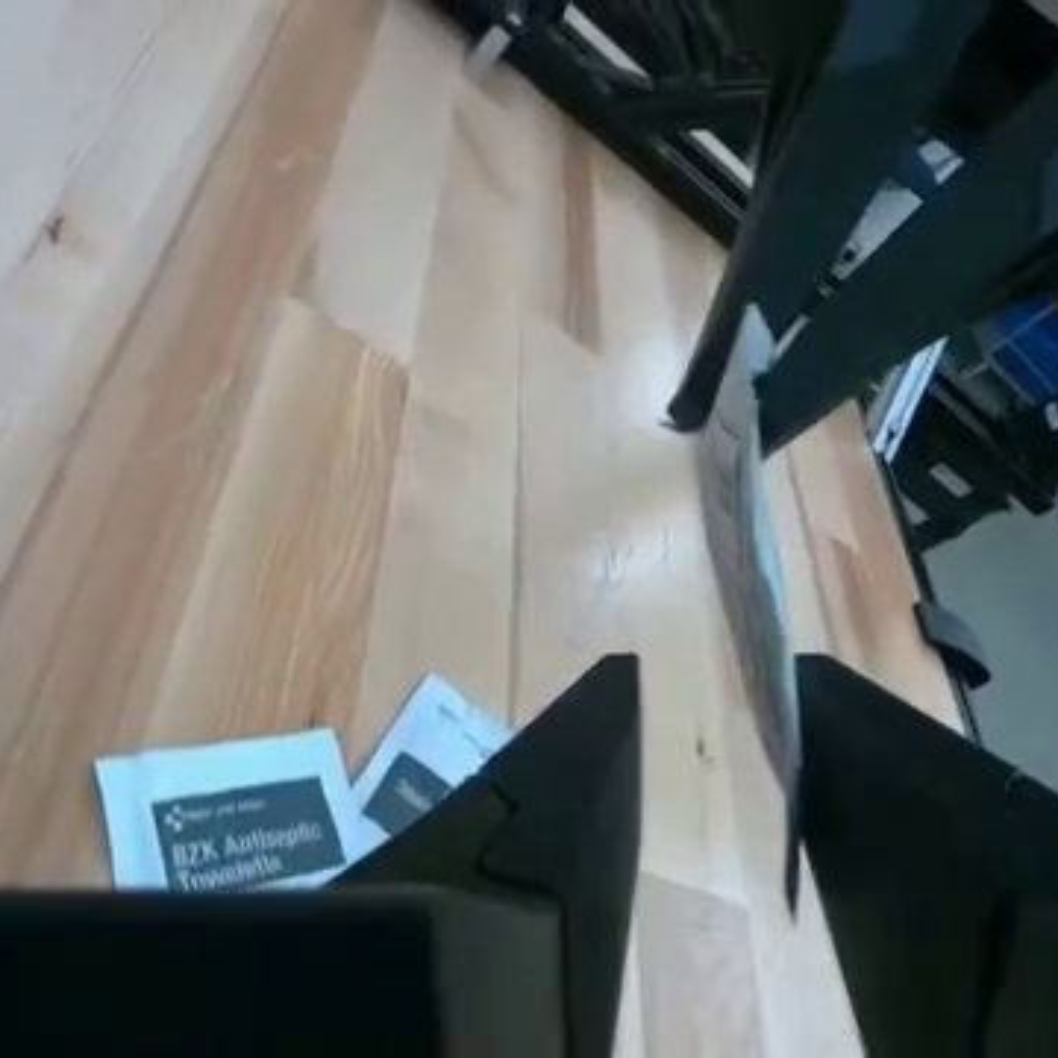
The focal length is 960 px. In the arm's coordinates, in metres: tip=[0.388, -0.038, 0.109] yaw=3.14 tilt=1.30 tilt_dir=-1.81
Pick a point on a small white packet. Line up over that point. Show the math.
Small white packet: at (233, 818)
Spot straight below the gripper: (261, 1036)
Offset right in the image ≈ -0.019 m
Offset up in the image ≈ 0.036 m
Image right, in the arm's axes = (cos(yaw), sin(yaw)) = (cos(3.14), sin(3.14)) = (-1.000, 0.002)
Image up, in the arm's axes = (-sin(yaw), cos(yaw)) = (-0.002, -1.000)
Move = offset right · image right + offset up · image up = -0.019 · (-1.000, 0.002) + 0.036 · (-0.002, -1.000) = (0.019, -0.036) m
Target = tip + move = (0.388, -0.038) + (0.019, -0.036) = (0.407, -0.074) m
Distance to move = √(0.019² + (-0.036)²) = 0.041 m
Lined up already (within 0.02 m)? 0.041 ≥ 0.02, so no
